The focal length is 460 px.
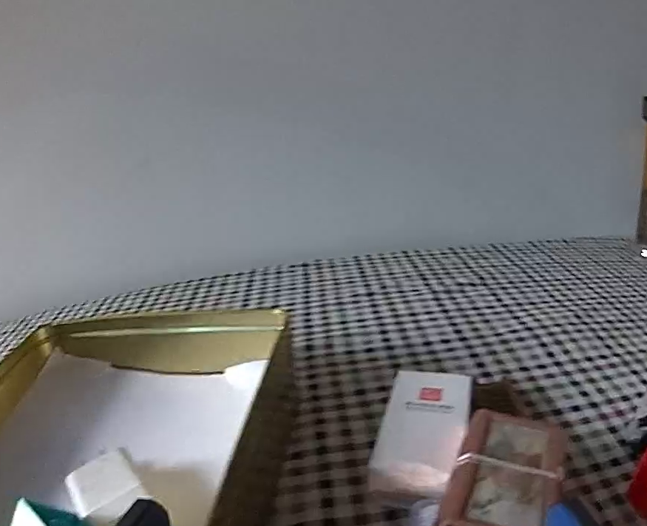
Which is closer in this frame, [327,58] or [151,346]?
[151,346]

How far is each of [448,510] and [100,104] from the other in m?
0.480

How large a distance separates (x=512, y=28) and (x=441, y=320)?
0.367 metres

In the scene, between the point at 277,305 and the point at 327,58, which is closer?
the point at 277,305

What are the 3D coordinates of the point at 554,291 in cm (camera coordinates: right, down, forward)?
(21.5, 1.8, 38.5)

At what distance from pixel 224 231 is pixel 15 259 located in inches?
10.29

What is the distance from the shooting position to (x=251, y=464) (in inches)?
6.36

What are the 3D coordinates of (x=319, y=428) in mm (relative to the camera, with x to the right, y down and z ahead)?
(-3, 89, 232)

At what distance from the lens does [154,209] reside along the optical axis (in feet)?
1.532

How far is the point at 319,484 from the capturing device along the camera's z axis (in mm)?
193

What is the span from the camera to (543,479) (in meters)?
0.132

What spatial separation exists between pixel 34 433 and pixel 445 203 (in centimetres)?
45.7

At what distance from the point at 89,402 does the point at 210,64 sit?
342 mm

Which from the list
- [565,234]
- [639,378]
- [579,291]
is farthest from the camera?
[565,234]

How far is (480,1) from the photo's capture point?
434mm

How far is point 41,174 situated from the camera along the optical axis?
434 millimetres

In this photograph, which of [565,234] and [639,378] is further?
[565,234]

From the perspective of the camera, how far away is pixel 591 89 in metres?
0.477

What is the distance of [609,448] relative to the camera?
0.189 meters

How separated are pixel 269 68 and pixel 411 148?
0.173 m

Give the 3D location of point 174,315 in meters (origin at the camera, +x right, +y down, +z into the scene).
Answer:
(-0.092, 0.029, 0.269)

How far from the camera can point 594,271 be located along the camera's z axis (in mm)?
433

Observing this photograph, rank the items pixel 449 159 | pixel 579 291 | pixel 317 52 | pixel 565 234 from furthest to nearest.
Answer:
pixel 565 234, pixel 449 159, pixel 317 52, pixel 579 291
